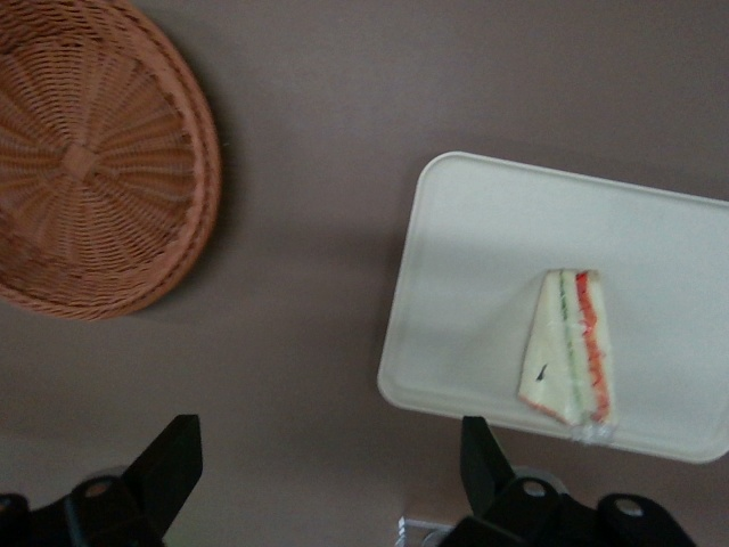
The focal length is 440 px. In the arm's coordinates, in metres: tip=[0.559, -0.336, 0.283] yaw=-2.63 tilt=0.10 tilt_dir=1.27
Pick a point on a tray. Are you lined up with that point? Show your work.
Tray: pixel (478, 262)
Spot straight below the gripper: (375, 265)
Error right in the image ≈ 0.100 m
Error up in the image ≈ 0.003 m
Image right, in the arm's axes = (cos(yaw), sin(yaw)) = (cos(-2.63), sin(-2.63)) = (-0.872, -0.490)
Image up, in the arm's axes = (-sin(yaw), cos(yaw)) = (0.490, -0.872)
Move = error right × image right + error up × image up = 0.100 × (-0.872, -0.490) + 0.003 × (0.490, -0.872) = (-0.086, -0.052) m
Target = tip + move = (0.559, -0.336) + (-0.086, -0.052) = (0.473, -0.388) m
Length of the move = √((-0.086)² + (-0.052)²) = 0.100 m
Lined up (within 0.02 m)? 0.100 ≥ 0.02, so no
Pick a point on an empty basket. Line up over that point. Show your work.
Empty basket: pixel (98, 160)
Spot straight below the gripper: (375, 265)
Error right in the image ≈ -0.261 m
Error up in the image ≈ 0.104 m
Image right, in the arm's axes = (cos(yaw), sin(yaw)) = (cos(-2.63), sin(-2.63)) = (-0.872, -0.490)
Image up, in the arm's axes = (-sin(yaw), cos(yaw)) = (0.490, -0.872)
Move = error right × image right + error up × image up = -0.261 × (-0.872, -0.490) + 0.104 × (0.490, -0.872) = (0.279, 0.037) m
Target = tip + move = (0.559, -0.336) + (0.279, 0.037) = (0.838, -0.299) m
Length of the move = √(0.279² + 0.037²) = 0.281 m
Already lined up (within 0.02 m)? 0.281 ≥ 0.02, so no
